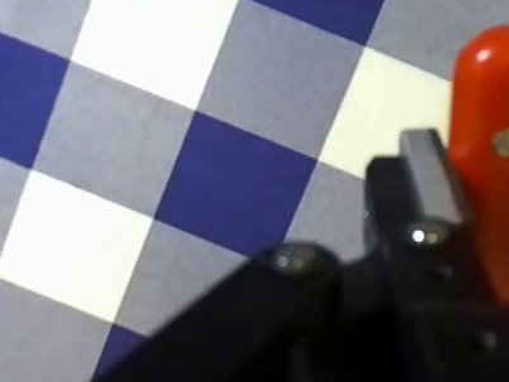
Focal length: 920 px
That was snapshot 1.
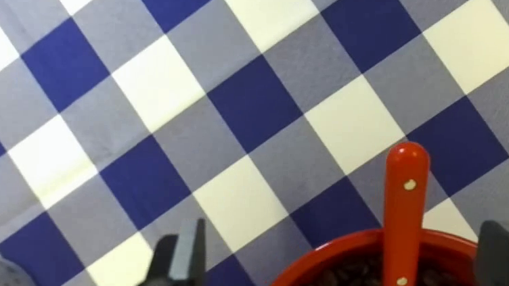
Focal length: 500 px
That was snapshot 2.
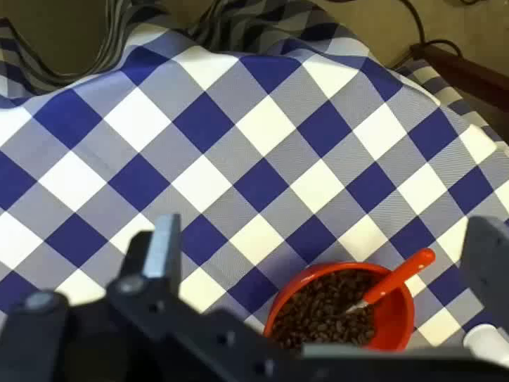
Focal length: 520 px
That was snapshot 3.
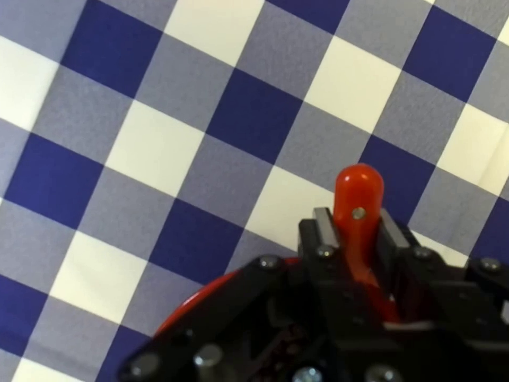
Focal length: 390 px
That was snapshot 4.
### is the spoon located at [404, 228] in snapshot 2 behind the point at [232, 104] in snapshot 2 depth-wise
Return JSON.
{"answer": false}

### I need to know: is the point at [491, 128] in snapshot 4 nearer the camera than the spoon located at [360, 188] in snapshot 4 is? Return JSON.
{"answer": false}

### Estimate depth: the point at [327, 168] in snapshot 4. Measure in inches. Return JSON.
{"answer_in": 9.0}

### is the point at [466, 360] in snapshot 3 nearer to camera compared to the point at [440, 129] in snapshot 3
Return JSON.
{"answer": true}

